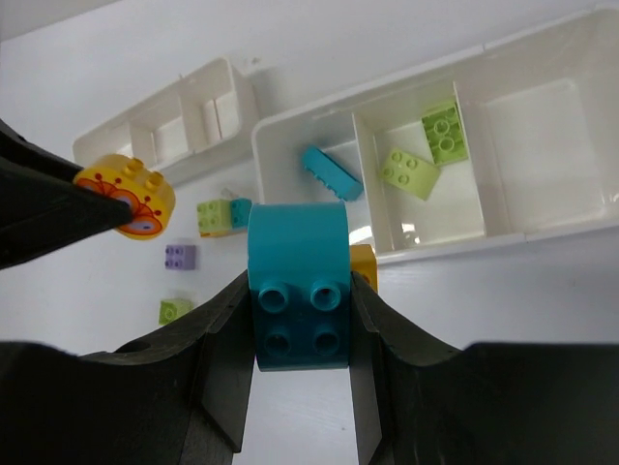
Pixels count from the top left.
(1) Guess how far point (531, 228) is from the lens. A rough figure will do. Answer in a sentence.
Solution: The z-distance from the camera to point (531, 228) is 0.33 m.
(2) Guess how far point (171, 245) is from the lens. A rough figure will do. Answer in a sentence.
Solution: The z-distance from the camera to point (171, 245) is 0.47 m.
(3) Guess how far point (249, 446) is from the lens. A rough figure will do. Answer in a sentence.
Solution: The z-distance from the camera to point (249, 446) is 0.43 m.
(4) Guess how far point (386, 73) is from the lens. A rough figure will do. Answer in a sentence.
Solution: The z-distance from the camera to point (386, 73) is 0.39 m.
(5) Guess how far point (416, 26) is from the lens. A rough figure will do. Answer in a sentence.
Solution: The z-distance from the camera to point (416, 26) is 0.38 m.
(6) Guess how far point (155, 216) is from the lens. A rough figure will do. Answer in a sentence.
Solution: The z-distance from the camera to point (155, 216) is 0.26 m.
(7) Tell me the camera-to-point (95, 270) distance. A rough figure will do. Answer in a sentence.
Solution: The distance from the camera to point (95, 270) is 0.56 m.
